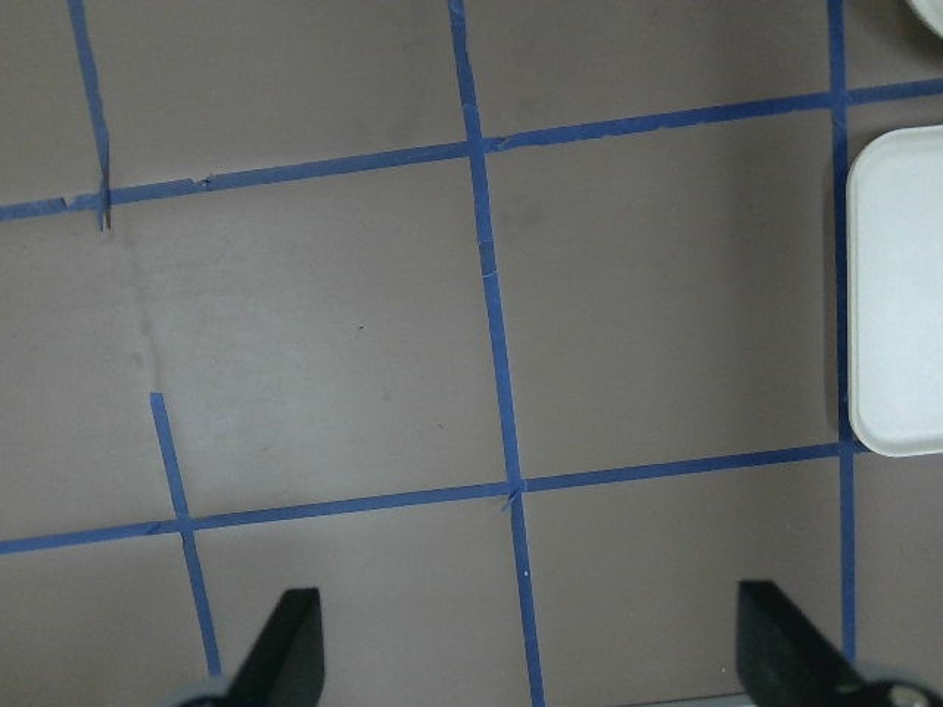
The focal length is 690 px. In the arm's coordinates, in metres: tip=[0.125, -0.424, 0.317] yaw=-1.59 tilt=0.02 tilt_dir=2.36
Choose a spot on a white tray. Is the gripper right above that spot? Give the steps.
White tray: pixel (895, 180)
Spot straight below the gripper: (500, 375)
Error right in the image ≈ 0.265 m
Error up in the image ≈ 0.129 m
Image right, in the arm's axes = (cos(yaw), sin(yaw)) = (cos(-1.59), sin(-1.59)) = (-0.019, -1.000)
Image up, in the arm's axes = (-sin(yaw), cos(yaw)) = (1.000, -0.019)
Move = error right × image right + error up × image up = 0.265 × (-0.019, -1.000) + 0.129 × (1.000, -0.019) = (0.124, -0.267) m
Goal = tip + move = (0.125, -0.424) + (0.124, -0.267) = (0.249, -0.691) m
Distance to move = √(0.124² + (-0.267)²) = 0.294 m
Lined up (within 0.02 m)? 0.294 ≥ 0.02, so no
